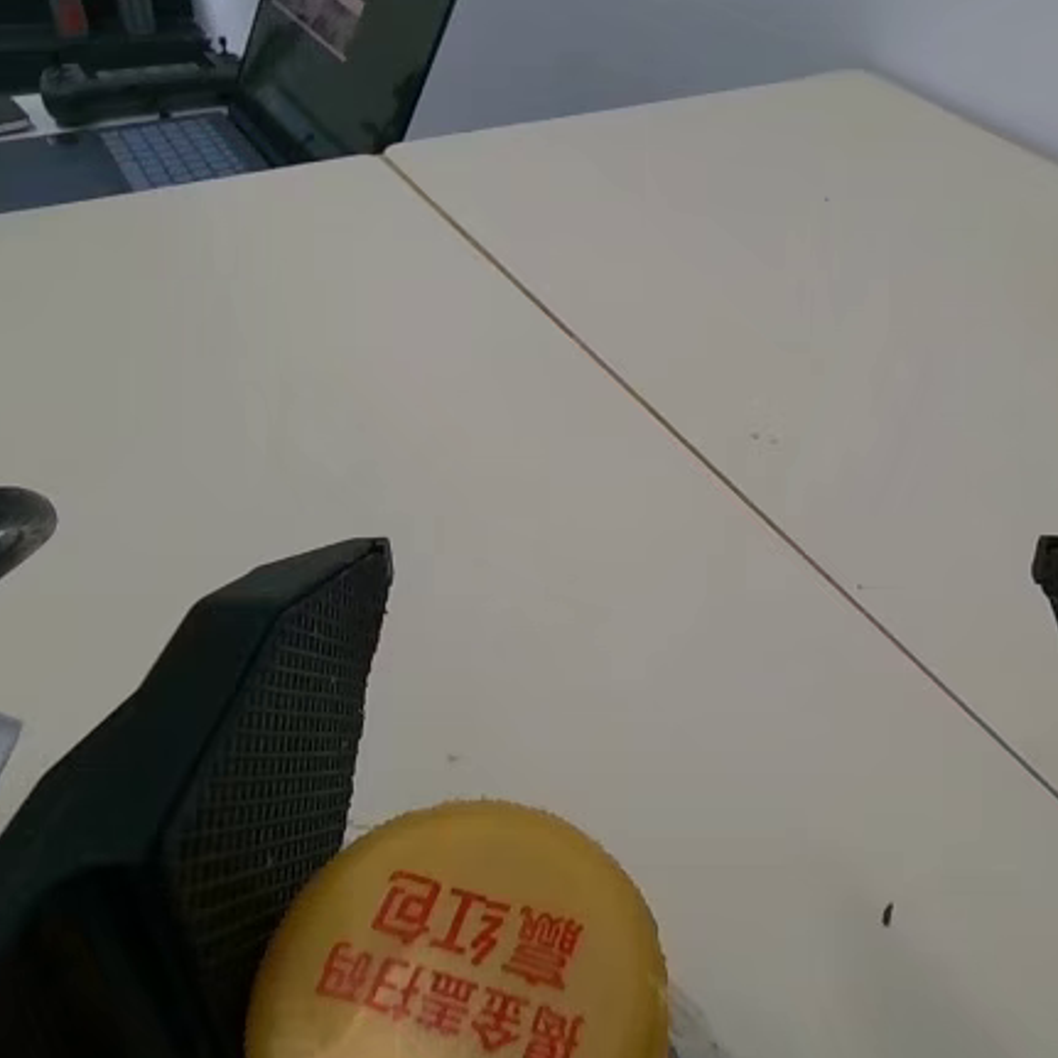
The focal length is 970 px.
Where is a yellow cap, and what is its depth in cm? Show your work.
Location: (472, 931)
Edges: (278, 932), (656, 932)
Span in the image = 656 - 278 = 378 px
Real span ≈ 2.8 cm
Distance = focal length × real span / span in the image = 970 × 2.8 / 378 = 7.2 cm
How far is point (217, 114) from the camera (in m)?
0.95
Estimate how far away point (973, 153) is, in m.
0.64
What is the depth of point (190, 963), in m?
0.06
